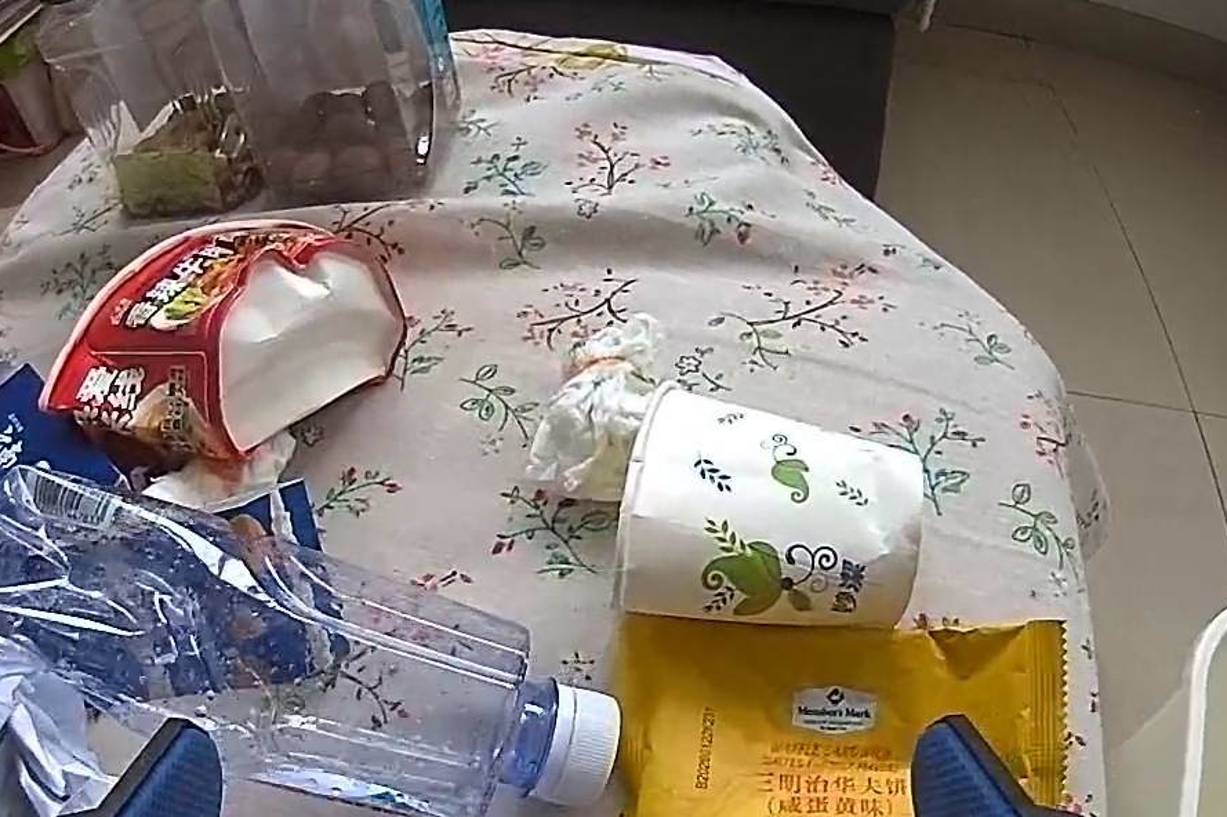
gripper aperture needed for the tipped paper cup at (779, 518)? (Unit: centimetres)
8.0cm
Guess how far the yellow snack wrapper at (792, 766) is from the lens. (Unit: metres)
0.213m
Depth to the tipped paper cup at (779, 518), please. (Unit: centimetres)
21.2cm
